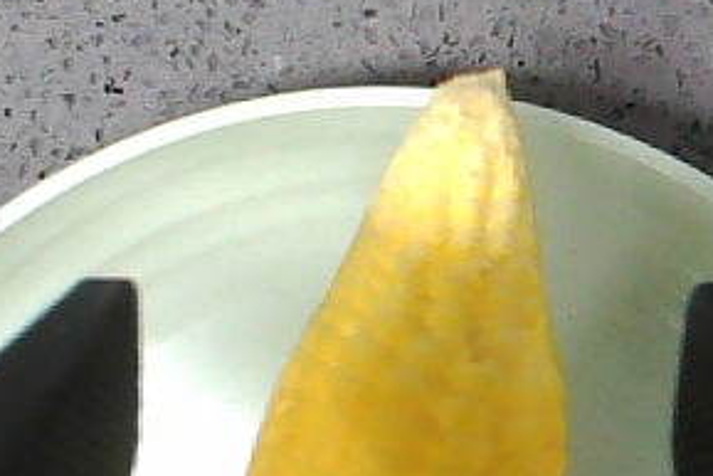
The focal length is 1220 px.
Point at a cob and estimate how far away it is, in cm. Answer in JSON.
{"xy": [423, 452], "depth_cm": 14.3}
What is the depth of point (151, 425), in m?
0.20
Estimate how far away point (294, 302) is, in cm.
20.3
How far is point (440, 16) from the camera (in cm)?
21.6
